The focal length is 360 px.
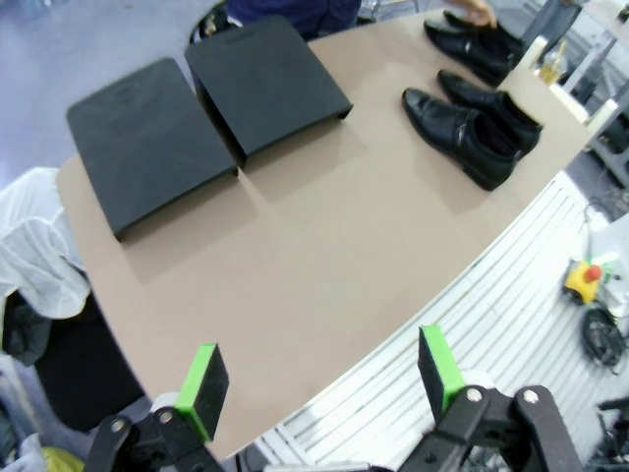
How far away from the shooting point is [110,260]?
0.503 meters

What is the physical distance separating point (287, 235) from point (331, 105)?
0.237 meters

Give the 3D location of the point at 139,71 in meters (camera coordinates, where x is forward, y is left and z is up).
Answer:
(0.507, 0.304, 0.290)

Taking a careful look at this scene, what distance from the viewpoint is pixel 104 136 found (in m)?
0.477

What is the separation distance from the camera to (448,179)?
2.073 feet

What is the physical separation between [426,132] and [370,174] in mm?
155

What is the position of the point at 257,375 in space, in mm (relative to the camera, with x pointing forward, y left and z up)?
(467, 84, -185)

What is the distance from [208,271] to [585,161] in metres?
2.603

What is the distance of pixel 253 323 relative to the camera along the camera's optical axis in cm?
49.5

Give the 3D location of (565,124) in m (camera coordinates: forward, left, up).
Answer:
(0.767, -0.674, 0.319)

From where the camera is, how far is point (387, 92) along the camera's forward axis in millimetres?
703

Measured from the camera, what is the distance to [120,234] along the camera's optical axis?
1.587 feet

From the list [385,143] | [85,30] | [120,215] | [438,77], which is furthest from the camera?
[85,30]

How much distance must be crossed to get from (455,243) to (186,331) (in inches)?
17.88

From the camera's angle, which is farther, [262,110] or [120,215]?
[262,110]

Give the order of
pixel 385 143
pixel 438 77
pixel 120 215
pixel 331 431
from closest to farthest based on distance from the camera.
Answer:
pixel 120 215 → pixel 331 431 → pixel 385 143 → pixel 438 77

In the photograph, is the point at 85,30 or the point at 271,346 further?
the point at 85,30

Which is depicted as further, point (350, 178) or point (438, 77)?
point (438, 77)

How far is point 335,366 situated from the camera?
1.586 ft

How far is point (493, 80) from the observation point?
0.747 m

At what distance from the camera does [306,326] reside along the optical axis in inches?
19.72

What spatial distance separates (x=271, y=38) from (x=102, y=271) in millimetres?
503

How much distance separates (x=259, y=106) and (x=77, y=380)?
3.093 ft
